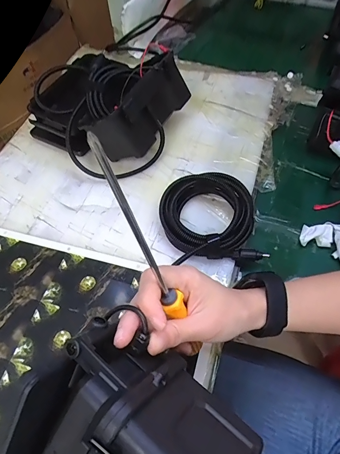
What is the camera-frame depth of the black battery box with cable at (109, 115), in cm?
53.9
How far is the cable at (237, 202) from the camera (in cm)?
44.4
